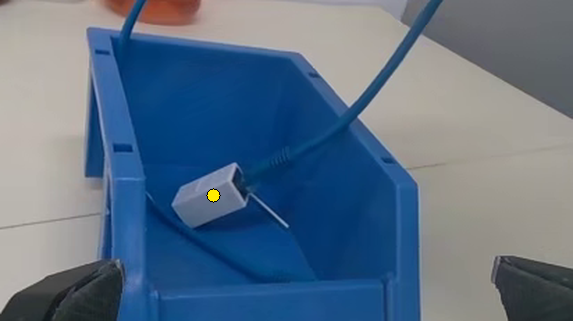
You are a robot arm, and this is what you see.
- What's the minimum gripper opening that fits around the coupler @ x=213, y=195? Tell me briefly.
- Measured across, the coupler @ x=213, y=195 comes to 2.3 centimeters.
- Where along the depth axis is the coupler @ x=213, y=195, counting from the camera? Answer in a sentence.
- The camera's distance to the coupler @ x=213, y=195 comes out to 28.5 centimeters.
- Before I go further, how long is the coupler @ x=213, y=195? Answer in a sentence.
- The span of the coupler @ x=213, y=195 along its longest direction is 3.9 centimeters.
